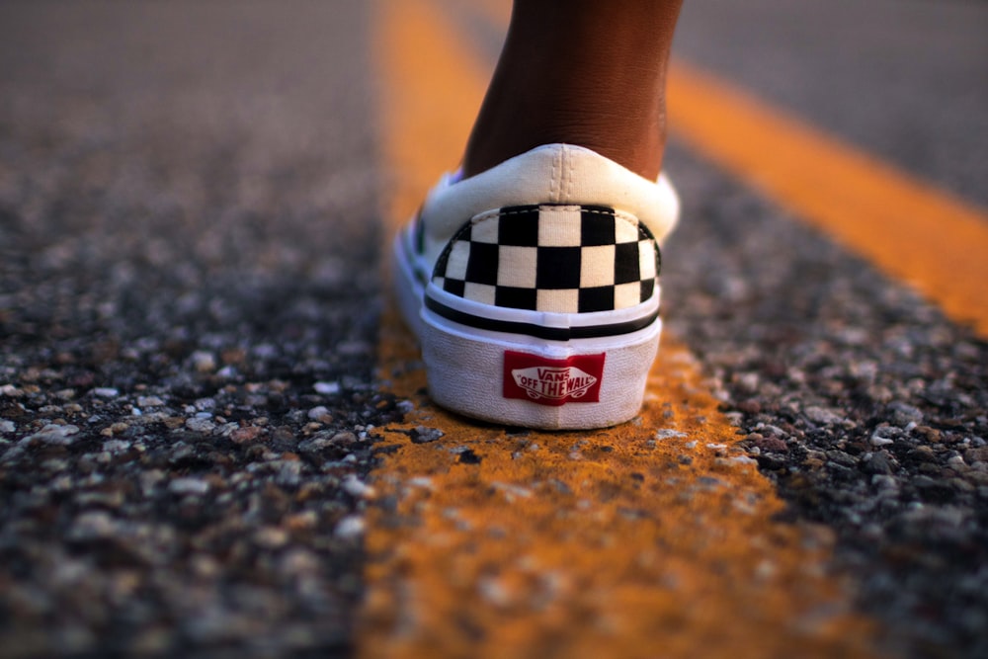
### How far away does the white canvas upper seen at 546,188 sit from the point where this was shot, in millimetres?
The depth is 295 mm.

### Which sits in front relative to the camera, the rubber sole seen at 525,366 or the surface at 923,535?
The surface at 923,535 is nearer the lens.

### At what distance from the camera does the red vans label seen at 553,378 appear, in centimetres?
29.7 cm.

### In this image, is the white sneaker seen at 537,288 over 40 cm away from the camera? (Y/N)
N

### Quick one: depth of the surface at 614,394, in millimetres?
307 mm from the camera.

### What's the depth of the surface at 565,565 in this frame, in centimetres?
Looks like 24.7 cm.

